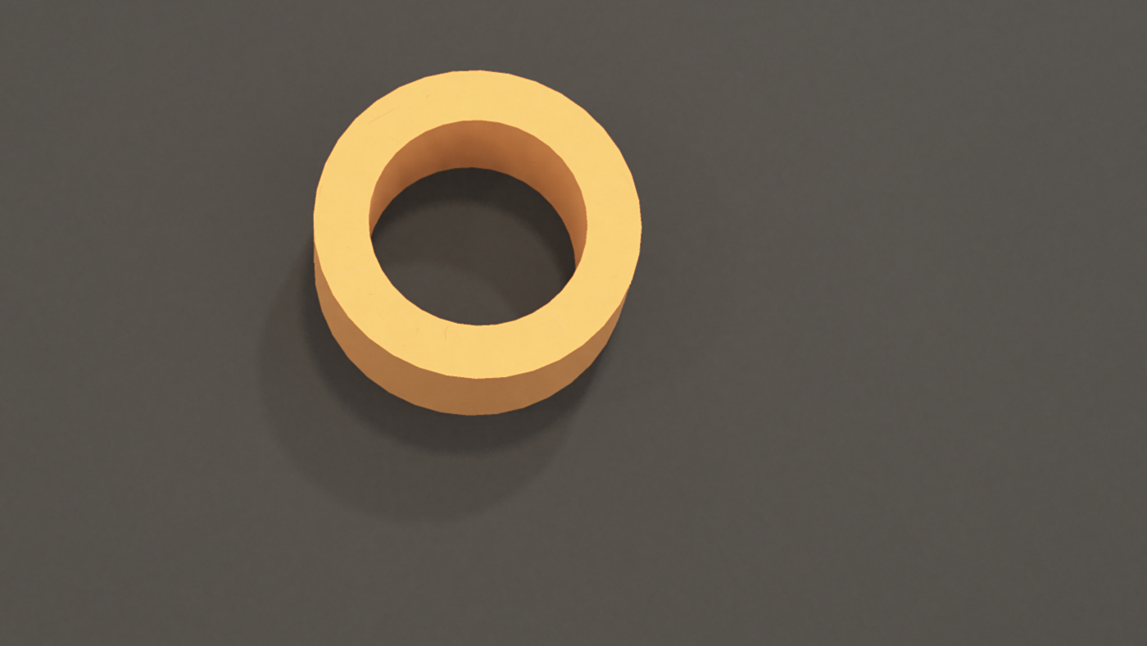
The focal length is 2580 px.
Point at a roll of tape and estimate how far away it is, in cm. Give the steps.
Pixel: (514, 146)
Opposite edges: (425, 406), (519, 77)
Apparent size = sqrt((519 - 425)^2 + (406 - 77)^2) = 342 px
Actual size: about 5.1 cm
Depth = focal length * actual size / apparent size = 2580 * 5.1 / 342 = 38.5 cm
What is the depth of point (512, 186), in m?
0.399
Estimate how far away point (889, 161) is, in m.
0.406
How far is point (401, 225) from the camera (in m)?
0.395
